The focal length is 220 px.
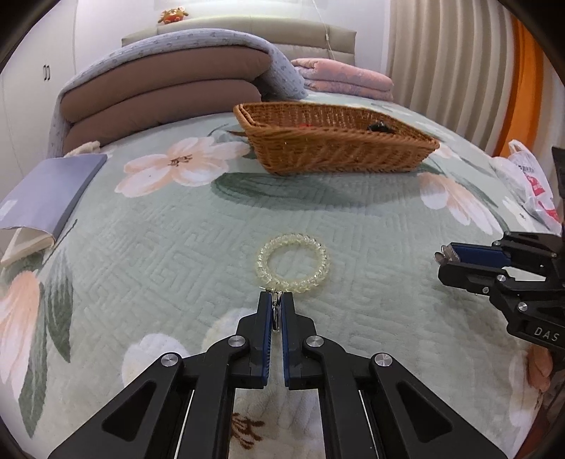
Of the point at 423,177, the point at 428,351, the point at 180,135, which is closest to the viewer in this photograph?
the point at 428,351

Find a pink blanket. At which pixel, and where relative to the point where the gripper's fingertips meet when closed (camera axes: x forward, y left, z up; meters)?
(350, 78), offset (0.856, -0.432, 1.017)

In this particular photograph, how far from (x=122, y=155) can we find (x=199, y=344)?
16.78 inches

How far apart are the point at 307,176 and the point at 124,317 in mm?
235

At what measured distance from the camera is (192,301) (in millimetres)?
134

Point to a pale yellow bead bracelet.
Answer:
(292,265)

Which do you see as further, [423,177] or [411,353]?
[423,177]

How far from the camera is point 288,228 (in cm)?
18.4

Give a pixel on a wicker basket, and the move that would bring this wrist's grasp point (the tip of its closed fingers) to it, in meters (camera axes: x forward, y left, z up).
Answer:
[335, 152], offset (0.095, -0.065, 0.136)

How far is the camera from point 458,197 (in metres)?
0.251

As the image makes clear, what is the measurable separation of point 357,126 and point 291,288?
1.218ft

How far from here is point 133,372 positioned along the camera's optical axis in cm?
9.4

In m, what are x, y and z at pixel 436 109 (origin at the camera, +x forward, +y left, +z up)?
(1.210, -1.336, 1.111)

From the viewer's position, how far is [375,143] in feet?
0.707

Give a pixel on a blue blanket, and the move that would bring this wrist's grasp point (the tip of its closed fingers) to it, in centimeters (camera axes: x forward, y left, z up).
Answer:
(170,88), offset (29.6, 29.2, 44.7)

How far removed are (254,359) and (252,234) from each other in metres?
0.116

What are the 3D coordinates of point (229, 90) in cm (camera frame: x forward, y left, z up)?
(49.3, 13.6, 42.2)

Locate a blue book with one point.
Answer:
(49, 194)

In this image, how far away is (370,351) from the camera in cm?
11.3

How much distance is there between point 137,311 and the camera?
0.124 meters

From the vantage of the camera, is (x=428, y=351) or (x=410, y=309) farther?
(x=410, y=309)

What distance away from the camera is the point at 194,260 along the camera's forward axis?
15.8 centimetres

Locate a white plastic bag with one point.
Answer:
(530, 184)
